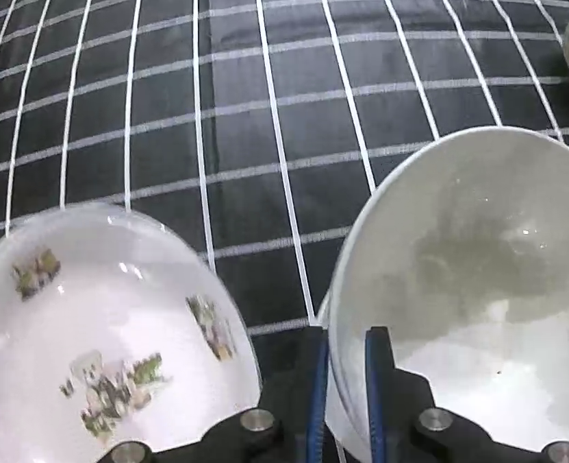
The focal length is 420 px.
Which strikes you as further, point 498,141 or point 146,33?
point 146,33

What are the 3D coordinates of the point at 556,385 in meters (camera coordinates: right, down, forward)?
(0.107, 0.064, 0.135)

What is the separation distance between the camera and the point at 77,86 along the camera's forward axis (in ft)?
0.946

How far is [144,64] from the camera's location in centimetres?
29.0

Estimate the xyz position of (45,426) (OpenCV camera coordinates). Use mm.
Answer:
(-149, 115, 204)

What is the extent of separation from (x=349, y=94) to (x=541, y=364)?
209mm

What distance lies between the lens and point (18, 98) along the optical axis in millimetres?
289

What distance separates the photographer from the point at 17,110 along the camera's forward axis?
286 millimetres

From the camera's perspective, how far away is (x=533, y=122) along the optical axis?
0.267 metres

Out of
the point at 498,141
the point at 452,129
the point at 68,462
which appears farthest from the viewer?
the point at 452,129

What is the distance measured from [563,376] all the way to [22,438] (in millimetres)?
287

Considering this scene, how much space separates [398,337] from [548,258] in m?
0.072

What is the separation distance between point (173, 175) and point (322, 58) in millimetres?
134

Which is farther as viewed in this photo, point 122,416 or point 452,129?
point 452,129

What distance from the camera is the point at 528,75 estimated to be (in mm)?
279

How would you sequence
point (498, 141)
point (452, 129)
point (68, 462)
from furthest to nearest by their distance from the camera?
point (452, 129)
point (68, 462)
point (498, 141)

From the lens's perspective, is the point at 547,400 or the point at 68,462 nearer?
the point at 547,400

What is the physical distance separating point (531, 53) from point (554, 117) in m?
0.065

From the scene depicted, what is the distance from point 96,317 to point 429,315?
188mm

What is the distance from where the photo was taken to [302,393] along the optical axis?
91 millimetres

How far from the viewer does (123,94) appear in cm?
28.3

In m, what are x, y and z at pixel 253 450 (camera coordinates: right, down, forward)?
(-0.007, 0.042, 0.073)

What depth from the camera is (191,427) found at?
0.210 meters
